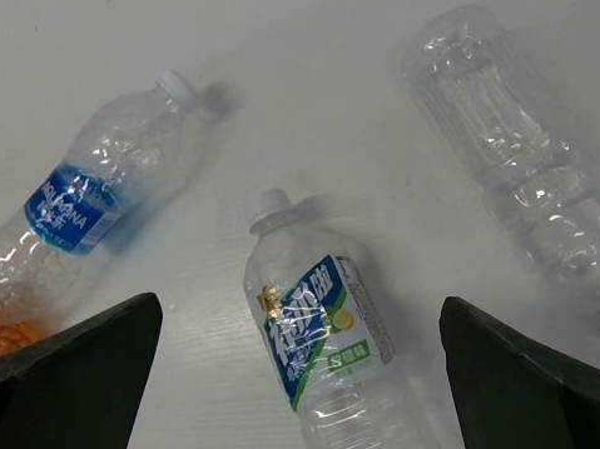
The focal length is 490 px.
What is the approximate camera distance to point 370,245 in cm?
31.7

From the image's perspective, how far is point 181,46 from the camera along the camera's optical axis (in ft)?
1.272

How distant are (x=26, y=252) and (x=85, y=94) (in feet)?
0.469

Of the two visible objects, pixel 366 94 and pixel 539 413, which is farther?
pixel 366 94

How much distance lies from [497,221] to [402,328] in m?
0.087

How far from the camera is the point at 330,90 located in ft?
1.116

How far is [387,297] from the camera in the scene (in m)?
0.309

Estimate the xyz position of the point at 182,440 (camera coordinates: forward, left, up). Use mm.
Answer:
(343, 83, -154)

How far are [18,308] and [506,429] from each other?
0.368m

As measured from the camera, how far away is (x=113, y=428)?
118 mm

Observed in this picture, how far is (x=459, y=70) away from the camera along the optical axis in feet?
0.993

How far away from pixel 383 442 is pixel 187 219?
0.208 m

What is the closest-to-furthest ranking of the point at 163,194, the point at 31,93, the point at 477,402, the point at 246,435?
1. the point at 477,402
2. the point at 246,435
3. the point at 163,194
4. the point at 31,93

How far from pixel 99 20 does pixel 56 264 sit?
0.681 ft

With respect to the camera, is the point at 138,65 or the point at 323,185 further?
the point at 138,65

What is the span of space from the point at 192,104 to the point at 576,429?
318 millimetres

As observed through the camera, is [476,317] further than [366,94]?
No

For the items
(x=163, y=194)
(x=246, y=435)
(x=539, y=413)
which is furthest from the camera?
(x=163, y=194)

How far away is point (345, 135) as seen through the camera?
332mm

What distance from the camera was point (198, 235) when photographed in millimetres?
361

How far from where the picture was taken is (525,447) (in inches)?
3.34

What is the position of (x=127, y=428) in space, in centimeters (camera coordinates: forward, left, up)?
(12.7, 4.5, -5.3)

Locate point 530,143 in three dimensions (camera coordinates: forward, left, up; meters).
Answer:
(0.283, -0.135, 0.047)
